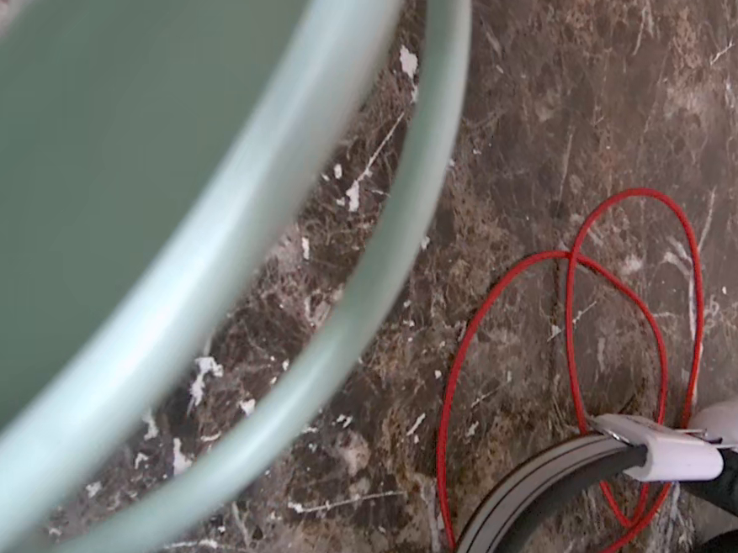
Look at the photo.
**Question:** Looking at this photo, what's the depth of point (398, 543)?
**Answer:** 0.231 m

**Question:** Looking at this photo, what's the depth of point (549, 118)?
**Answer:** 0.250 m

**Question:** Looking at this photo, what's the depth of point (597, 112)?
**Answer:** 0.261 m

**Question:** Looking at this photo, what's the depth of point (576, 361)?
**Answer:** 0.261 m

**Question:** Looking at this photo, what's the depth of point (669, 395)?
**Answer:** 0.286 m

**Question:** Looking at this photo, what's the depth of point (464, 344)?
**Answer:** 0.234 m

